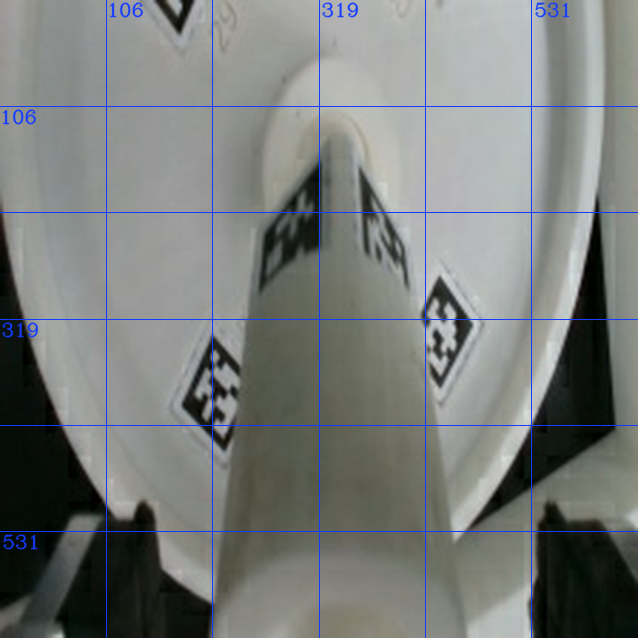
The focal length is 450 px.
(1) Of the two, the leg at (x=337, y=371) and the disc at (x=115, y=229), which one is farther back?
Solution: The disc.
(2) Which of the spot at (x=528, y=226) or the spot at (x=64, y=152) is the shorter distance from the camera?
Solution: The spot at (x=64, y=152).
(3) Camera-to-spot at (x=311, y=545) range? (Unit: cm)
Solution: 6.6 centimeters.
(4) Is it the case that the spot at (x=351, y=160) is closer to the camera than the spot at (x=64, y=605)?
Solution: No.
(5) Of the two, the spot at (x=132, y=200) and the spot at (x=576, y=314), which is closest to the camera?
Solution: The spot at (x=132, y=200).
